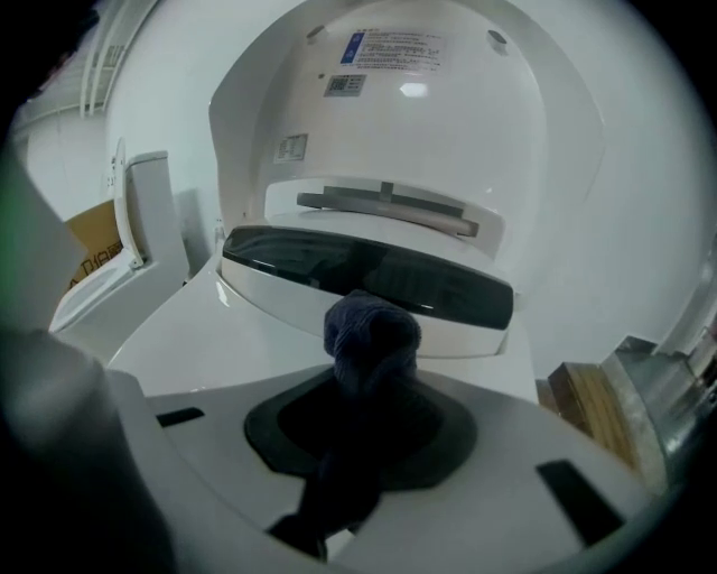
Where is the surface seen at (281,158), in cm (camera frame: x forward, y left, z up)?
(19.2, 11.1, 17.1)

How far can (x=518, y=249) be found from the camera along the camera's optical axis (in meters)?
0.156

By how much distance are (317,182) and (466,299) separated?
21.9cm

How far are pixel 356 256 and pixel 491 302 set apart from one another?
0.114 meters

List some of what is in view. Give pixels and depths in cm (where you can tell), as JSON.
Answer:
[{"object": "seat", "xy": [381, 123]}, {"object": "strip", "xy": [437, 287], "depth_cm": 12.0}, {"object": "cloth", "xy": [369, 334], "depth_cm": 9.1}]

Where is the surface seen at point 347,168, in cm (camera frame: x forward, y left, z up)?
(18.7, 1.7, 14.0)

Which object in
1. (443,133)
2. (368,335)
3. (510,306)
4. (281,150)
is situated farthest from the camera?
(281,150)

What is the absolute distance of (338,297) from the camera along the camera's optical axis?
12.4 centimetres

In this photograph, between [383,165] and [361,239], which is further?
[383,165]

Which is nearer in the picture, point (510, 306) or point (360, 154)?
point (510, 306)

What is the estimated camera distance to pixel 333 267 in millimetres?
131

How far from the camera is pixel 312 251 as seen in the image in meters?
0.138

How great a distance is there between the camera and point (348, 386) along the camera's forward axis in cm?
8.7

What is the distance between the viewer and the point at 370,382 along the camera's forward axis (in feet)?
0.288

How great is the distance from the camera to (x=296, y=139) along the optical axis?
180 mm

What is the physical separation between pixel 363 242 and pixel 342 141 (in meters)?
0.149

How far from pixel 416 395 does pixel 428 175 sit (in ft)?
0.696

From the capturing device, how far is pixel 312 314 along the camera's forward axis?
0.130 metres
